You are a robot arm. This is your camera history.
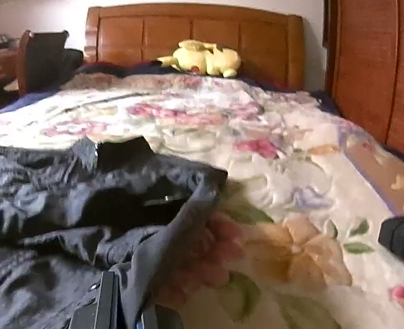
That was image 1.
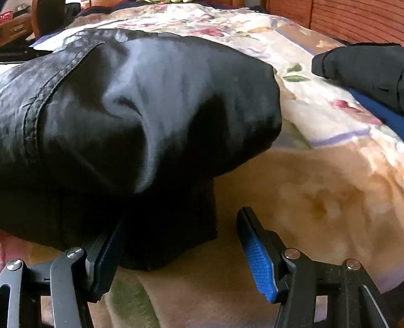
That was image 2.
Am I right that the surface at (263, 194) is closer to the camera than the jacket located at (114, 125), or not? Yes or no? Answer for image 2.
no
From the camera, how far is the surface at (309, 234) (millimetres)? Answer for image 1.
405 mm
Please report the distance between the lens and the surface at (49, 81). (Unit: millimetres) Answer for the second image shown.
77 mm
